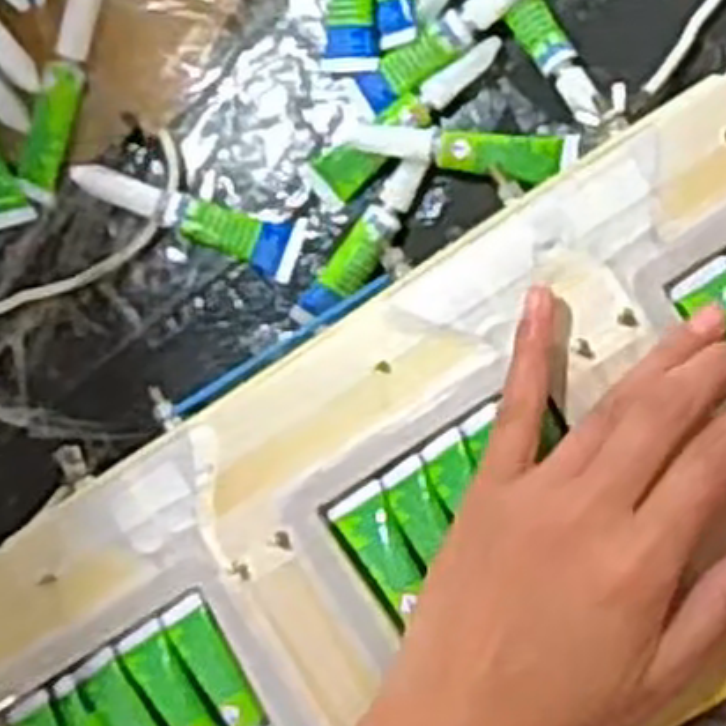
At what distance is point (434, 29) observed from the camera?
474 millimetres

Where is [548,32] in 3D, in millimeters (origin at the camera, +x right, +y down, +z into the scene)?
(64, -113, 465)

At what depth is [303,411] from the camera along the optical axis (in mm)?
455

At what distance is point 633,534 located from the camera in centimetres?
37.7

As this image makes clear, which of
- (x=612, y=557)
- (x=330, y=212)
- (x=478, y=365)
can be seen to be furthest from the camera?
(x=330, y=212)

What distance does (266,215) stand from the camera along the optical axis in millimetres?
494

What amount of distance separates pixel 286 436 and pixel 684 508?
5.54 inches

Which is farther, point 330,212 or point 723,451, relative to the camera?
point 330,212

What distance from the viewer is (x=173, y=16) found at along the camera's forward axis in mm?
496

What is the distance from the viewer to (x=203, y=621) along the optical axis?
0.46 metres

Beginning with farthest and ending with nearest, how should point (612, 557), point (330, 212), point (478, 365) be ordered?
point (330, 212), point (478, 365), point (612, 557)

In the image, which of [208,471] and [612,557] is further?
[208,471]

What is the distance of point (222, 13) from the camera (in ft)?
1.62

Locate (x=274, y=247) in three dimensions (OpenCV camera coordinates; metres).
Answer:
(-0.031, -0.041, 0.492)

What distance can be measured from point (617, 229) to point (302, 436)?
12.4cm

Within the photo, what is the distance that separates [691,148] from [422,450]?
5.16 inches

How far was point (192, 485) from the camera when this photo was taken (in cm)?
46.1

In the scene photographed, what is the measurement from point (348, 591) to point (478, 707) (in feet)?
0.25

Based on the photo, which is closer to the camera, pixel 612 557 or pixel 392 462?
pixel 612 557

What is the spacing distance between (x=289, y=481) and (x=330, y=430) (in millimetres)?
22

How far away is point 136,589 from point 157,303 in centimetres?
10.6

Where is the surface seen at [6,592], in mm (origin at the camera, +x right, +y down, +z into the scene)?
(-121, 79, 474)

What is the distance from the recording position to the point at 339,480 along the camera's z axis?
45.1cm
